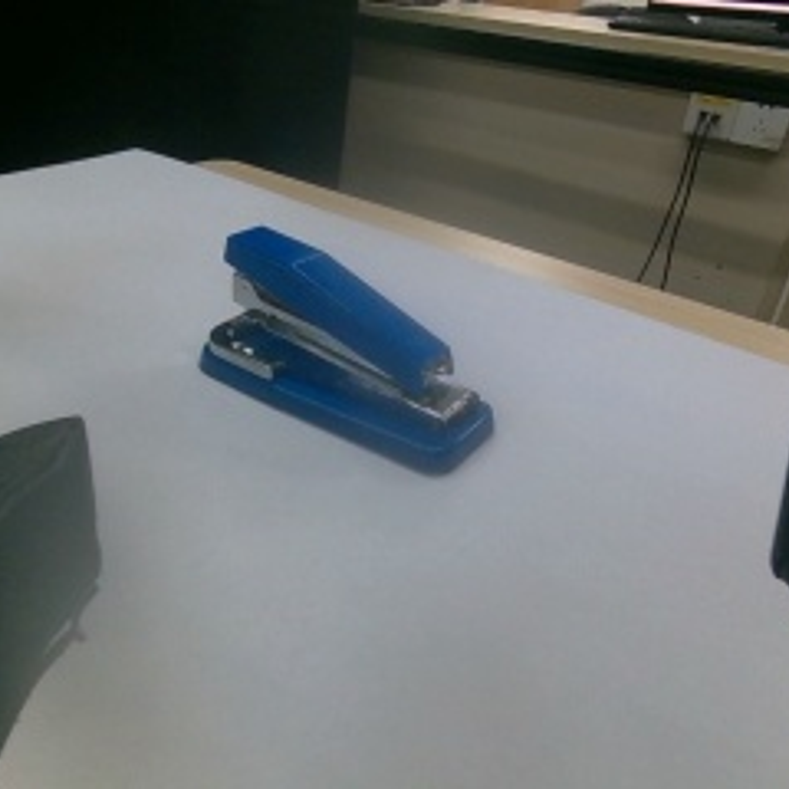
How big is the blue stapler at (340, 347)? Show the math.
True span ≈ 12.5 cm
Endpoints: (239, 302), (491, 415)
Span in pixels = √((491 − 239)² + (415 − 302)²) = 276 px
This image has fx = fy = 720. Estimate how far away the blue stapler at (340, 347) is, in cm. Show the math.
Distance from the camera = focal length × true span / span in pixels = 720 × 12.5 / 276 = 32.6 cm
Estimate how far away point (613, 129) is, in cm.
140.0
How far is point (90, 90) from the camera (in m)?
0.95
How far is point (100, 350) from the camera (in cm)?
34.1
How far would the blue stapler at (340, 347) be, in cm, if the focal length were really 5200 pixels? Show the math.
Distance from the camera = focal length × true span / span in pixels = 5200 × 12.5 / 276 = 235.5 cm
